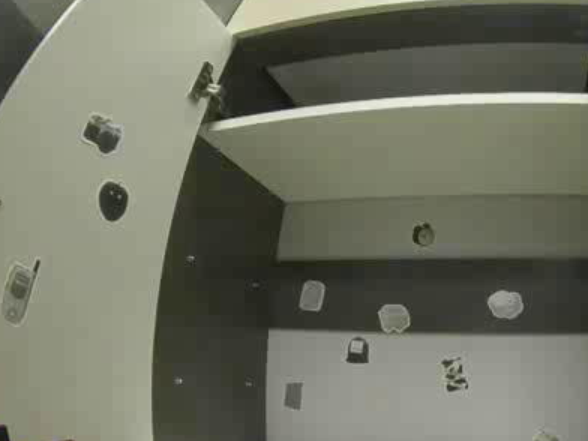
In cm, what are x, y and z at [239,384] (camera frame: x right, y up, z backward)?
(-9.4, -25.7, -66.4)

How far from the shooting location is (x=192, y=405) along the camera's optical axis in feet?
1.865

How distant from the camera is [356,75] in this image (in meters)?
0.710

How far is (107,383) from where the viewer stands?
442 mm

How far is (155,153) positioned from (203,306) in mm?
225

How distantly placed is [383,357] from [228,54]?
533 millimetres

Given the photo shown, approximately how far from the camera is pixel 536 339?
0.566 m

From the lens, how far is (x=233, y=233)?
685 millimetres

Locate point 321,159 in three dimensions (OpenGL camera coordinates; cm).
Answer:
(3.4, 9.2, -65.0)

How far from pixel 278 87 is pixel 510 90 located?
0.368 m

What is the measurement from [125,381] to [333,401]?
0.337 m

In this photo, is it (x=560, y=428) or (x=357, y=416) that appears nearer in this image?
(x=560, y=428)

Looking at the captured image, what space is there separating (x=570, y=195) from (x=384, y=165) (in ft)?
0.928

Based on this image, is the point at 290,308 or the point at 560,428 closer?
the point at 560,428

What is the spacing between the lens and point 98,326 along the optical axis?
17.51 inches

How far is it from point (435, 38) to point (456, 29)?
0.033 m

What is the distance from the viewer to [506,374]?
0.568 metres

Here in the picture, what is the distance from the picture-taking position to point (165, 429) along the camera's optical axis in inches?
20.28

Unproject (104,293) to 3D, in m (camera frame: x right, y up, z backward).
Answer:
(-0.199, -0.069, -0.457)

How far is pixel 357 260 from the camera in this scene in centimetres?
73.1
